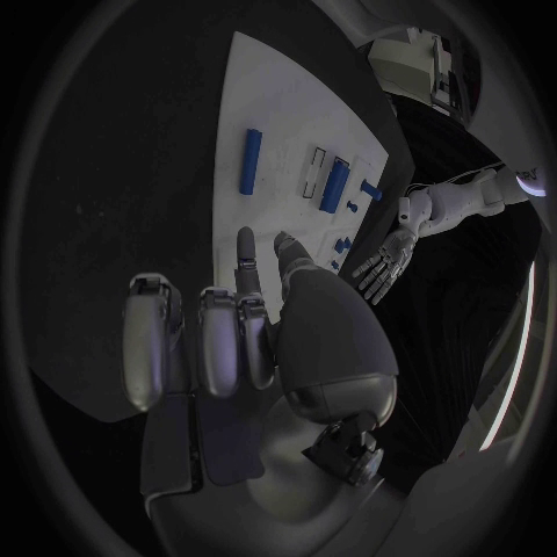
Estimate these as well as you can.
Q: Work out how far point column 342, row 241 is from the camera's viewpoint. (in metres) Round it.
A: approximately 0.33 metres
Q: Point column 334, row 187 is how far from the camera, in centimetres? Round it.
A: approximately 20 centimetres
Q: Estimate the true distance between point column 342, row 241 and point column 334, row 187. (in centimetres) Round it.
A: approximately 16 centimetres
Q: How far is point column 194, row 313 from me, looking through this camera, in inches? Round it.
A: approximately 8 inches
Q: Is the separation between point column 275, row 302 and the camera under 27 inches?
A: yes
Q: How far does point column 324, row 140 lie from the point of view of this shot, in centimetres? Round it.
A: approximately 18 centimetres
